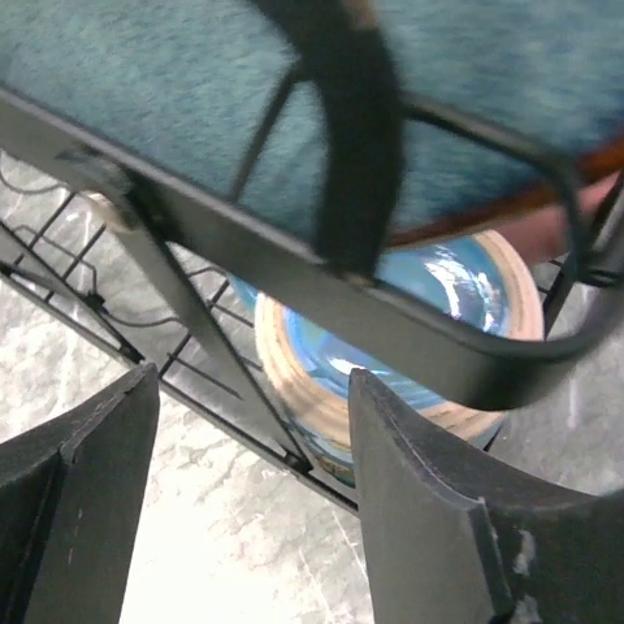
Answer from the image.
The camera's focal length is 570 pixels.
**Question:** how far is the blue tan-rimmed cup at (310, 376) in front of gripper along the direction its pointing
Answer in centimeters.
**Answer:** 0.9 cm more.

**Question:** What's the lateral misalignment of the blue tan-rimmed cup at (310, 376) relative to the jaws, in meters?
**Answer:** My estimate is 0.016 m to the right.

